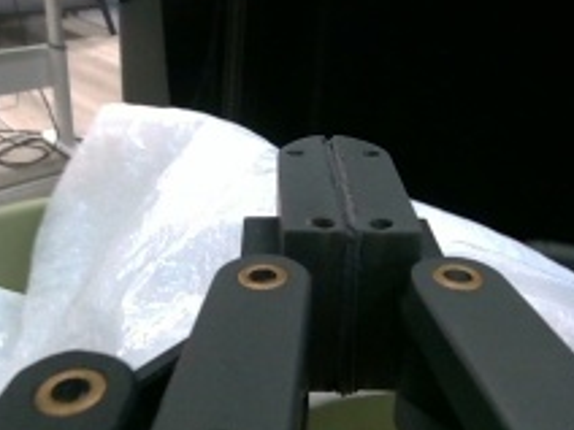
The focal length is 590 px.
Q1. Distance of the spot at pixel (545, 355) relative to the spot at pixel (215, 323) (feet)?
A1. about 0.1 ft

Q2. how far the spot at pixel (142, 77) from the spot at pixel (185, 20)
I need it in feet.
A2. about 1.4 ft

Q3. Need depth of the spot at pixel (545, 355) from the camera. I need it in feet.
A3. about 0.2 ft

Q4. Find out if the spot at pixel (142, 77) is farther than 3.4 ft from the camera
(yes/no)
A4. yes

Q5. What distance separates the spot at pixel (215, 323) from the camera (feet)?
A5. about 0.2 ft

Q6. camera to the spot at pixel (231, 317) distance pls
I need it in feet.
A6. about 0.2 ft

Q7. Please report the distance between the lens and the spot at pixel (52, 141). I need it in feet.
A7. about 7.1 ft

